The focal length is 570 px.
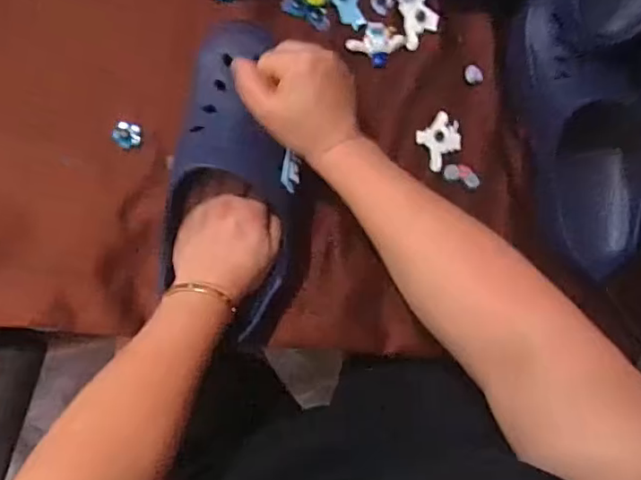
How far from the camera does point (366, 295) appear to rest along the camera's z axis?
1.727 feet

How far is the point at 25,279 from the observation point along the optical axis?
52.5 centimetres

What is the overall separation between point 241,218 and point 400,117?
0.198m

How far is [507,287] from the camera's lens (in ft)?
1.188

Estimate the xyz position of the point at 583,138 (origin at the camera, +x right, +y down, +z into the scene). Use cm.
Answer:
(24.1, -9.3, 50.9)

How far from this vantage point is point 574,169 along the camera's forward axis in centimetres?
51.8

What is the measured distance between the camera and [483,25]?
1.870 ft

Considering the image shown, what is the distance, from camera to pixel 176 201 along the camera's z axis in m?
0.492

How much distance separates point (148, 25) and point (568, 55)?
15.91 inches

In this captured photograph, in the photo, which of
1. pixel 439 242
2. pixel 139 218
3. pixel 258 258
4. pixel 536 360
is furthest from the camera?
pixel 139 218

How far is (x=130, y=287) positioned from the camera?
52.3cm

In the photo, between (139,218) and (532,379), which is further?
(139,218)

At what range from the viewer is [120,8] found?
56.9 centimetres

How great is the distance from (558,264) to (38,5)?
566mm

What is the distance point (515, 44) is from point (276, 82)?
10.41 inches

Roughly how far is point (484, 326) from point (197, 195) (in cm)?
26.4

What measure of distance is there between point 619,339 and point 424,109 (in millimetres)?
301

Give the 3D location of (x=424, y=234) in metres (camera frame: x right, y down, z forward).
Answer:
(0.076, -0.004, 0.408)

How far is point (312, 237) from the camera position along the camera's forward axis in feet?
1.751

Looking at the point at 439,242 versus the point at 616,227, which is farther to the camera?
the point at 616,227

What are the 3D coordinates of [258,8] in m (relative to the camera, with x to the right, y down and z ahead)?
(-0.061, -0.231, 0.568)

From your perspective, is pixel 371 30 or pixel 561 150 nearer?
pixel 561 150

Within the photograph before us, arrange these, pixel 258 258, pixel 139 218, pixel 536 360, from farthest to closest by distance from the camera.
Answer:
pixel 139 218 > pixel 258 258 > pixel 536 360
